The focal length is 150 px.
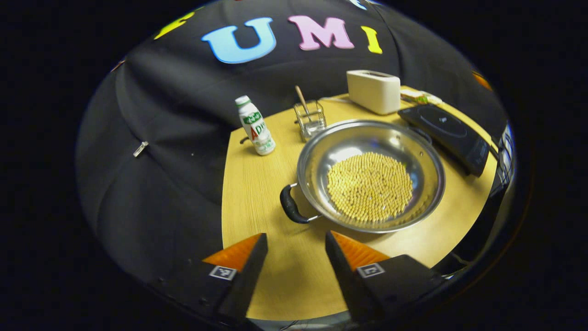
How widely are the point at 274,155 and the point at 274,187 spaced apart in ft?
0.435

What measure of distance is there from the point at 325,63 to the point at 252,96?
17.72 inches

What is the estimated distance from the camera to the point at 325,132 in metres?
0.312

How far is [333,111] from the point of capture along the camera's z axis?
0.552 m

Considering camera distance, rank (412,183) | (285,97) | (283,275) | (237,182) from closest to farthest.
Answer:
(283,275) → (412,183) → (237,182) → (285,97)

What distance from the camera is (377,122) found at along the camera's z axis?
290 mm

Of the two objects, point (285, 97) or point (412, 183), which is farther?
point (285, 97)

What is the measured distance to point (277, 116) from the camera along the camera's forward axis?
25.97 inches

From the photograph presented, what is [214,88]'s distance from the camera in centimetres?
50.5

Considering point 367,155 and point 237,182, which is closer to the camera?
point 367,155

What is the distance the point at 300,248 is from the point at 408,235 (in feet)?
0.633

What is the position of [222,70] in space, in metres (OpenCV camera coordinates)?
(-0.319, -0.500, 0.462)

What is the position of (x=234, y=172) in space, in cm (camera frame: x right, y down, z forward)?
(-17.5, 1.4, 41.4)

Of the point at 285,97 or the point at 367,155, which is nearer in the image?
the point at 367,155

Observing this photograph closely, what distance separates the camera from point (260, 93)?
62.1cm

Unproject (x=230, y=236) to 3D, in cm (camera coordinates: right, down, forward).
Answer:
(-13.2, 16.5, 26.0)

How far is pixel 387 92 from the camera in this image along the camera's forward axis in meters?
0.350

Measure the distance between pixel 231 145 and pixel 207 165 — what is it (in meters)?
0.315

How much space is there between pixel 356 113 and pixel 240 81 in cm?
53.5

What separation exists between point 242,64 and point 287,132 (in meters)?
0.450

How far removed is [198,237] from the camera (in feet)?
1.907

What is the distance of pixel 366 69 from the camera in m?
0.643

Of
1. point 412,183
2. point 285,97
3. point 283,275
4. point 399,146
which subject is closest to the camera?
point 283,275
